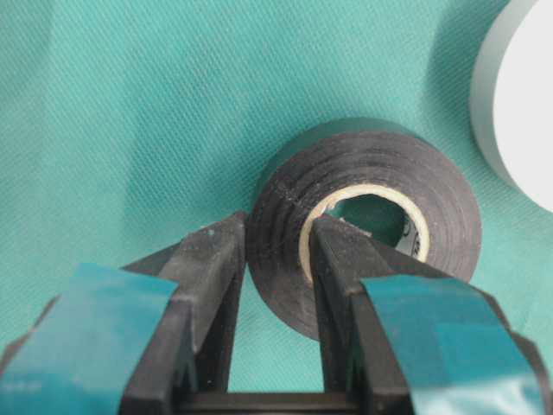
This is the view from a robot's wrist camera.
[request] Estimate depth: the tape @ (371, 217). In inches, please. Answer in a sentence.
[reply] The tape @ (371, 217) appears at a camera distance of 7.0 in.
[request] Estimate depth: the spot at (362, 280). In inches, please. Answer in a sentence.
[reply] The spot at (362, 280) appears at a camera distance of 3.7 in.
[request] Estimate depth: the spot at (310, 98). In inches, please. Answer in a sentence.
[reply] The spot at (310, 98) appears at a camera distance of 6.6 in.
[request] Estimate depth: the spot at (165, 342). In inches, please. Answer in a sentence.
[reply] The spot at (165, 342) appears at a camera distance of 2.8 in.
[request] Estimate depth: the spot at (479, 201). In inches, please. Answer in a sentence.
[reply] The spot at (479, 201) appears at a camera distance of 7.2 in.
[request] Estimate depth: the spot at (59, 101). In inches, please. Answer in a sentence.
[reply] The spot at (59, 101) appears at a camera distance of 6.5 in.
